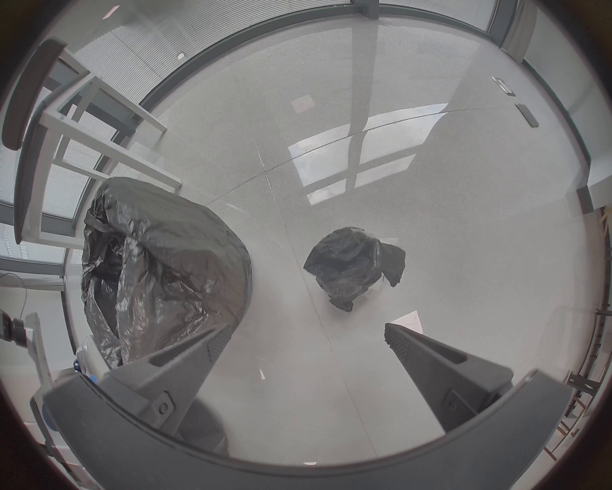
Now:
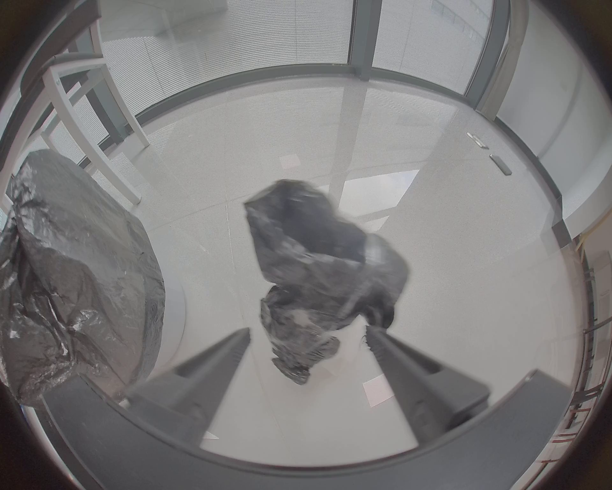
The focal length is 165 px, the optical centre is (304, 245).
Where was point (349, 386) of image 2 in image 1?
[375, 305]
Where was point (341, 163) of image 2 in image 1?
[361, 121]
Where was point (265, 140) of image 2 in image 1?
[283, 104]
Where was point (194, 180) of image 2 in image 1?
[227, 156]
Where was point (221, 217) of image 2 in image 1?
[263, 186]
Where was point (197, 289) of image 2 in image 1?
[258, 246]
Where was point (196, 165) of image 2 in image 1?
[224, 141]
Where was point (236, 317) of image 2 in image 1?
[293, 262]
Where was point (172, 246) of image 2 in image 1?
[227, 217]
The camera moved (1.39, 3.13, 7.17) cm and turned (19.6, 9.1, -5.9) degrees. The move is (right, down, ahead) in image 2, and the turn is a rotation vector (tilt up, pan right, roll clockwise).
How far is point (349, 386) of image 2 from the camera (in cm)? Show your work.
In image 1: (375, 305)
Lens distortion: too large to triangulate
Depth by eye ≈ 16.2 cm
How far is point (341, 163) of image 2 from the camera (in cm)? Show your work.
In image 1: (361, 121)
Lens distortion: too large to triangulate
Depth by eye ≈ 33.1 cm
